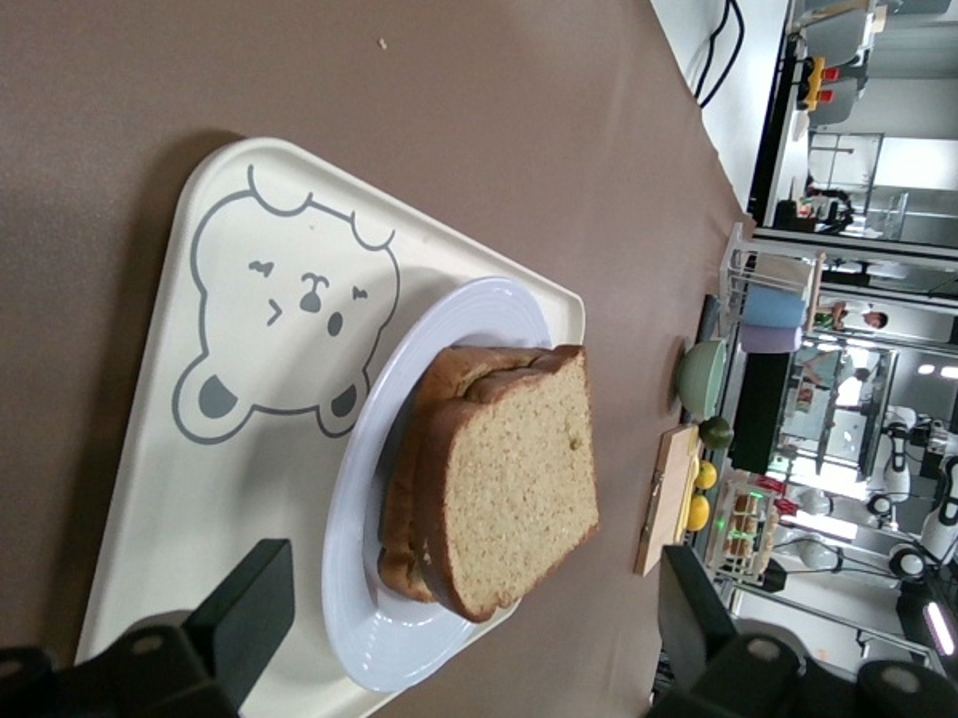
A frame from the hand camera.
Query: Please estimate the fingertips' distance from the plate located at x=392, y=638. Answer in millimetres.
Result: about 179 millimetres
Query: Sideways distance, fingertips to the tray located at x=299, y=271? Answer in millimetres.
Result: left: 77 millimetres
Query: Distance, please: fingertips to the bread located at x=502, y=498. Answer in millimetres.
Result: about 134 millimetres
Query: how much further forward from the fingertips to the tray located at x=299, y=271
Answer in millimetres.
Result: about 92 millimetres
Query: gripper cam: up or down to line up with the tray located at x=299, y=271?
Result: up
